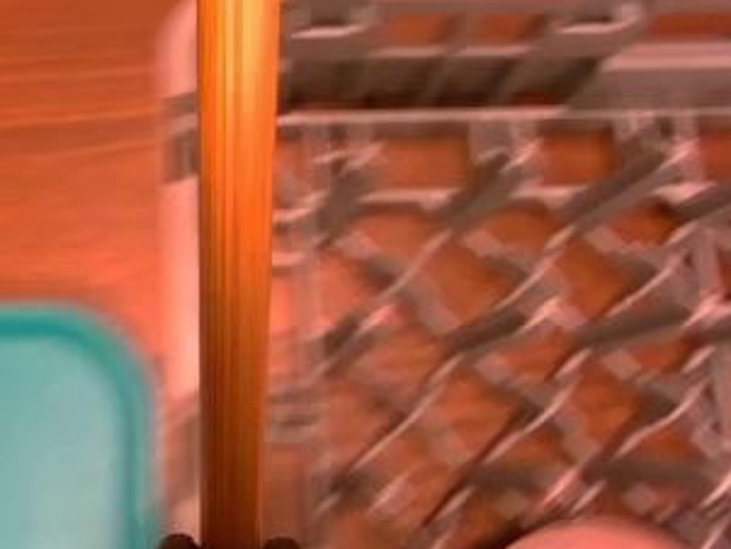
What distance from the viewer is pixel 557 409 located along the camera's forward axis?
13.11 inches

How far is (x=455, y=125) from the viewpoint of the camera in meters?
0.35

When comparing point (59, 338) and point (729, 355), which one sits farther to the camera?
point (729, 355)

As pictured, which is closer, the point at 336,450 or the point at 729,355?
the point at 336,450

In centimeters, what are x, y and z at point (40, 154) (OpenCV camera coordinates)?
(-14.5, -5.4, 33.5)

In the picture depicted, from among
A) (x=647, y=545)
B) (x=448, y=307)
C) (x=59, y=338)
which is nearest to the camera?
(x=647, y=545)

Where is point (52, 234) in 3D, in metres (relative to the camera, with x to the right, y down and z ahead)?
(-0.136, -0.018, 0.328)

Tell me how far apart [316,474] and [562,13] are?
0.627ft

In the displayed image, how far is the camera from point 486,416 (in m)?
0.33

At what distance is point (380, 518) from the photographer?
316 millimetres

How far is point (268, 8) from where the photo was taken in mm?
64

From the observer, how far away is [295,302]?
32.8 cm

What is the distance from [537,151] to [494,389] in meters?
0.10

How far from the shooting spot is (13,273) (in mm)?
321

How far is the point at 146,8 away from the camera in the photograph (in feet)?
1.18

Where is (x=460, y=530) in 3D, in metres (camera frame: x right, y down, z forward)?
(0.036, 0.101, 0.319)

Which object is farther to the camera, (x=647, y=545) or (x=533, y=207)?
(x=533, y=207)

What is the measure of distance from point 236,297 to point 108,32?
0.32 meters

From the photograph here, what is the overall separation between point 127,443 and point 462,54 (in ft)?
0.65

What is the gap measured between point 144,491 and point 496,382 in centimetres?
14.9

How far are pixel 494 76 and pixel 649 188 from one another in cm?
7.2

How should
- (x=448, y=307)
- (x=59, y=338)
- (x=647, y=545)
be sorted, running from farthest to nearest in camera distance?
1. (x=448, y=307)
2. (x=59, y=338)
3. (x=647, y=545)

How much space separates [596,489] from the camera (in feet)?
1.08
